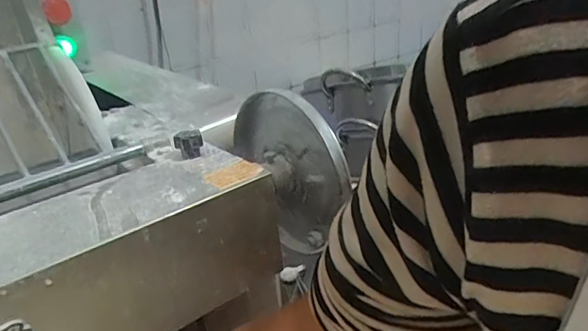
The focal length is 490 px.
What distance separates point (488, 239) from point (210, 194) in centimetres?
19.5

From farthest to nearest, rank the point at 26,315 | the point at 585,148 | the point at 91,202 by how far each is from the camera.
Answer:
the point at 91,202, the point at 26,315, the point at 585,148

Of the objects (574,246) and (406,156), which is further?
(406,156)

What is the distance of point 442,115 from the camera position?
230 millimetres

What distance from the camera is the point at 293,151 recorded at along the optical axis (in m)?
0.41

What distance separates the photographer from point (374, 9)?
1.29 meters

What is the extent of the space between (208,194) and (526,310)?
0.21 m

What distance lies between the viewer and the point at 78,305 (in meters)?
0.30

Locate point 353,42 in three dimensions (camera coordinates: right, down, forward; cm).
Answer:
(15.2, -31.6, 125.4)

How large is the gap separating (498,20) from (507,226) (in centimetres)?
8.8

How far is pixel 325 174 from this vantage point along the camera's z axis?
0.39 meters

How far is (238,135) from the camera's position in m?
0.47

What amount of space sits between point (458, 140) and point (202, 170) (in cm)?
21.7

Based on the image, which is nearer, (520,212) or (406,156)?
(520,212)

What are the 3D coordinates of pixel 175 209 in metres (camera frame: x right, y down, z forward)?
(-0.079, 0.029, 0.328)

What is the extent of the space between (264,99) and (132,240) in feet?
0.56

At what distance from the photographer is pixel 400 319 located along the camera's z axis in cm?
29.7

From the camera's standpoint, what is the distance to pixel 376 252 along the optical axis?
0.29 meters

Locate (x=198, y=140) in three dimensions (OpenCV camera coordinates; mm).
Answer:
(-79, -21, 403)

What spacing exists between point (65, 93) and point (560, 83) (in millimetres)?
413

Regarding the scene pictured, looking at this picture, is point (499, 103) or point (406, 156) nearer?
point (499, 103)

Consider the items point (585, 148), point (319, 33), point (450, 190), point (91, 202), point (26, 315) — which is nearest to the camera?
point (585, 148)

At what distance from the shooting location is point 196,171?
0.38 m
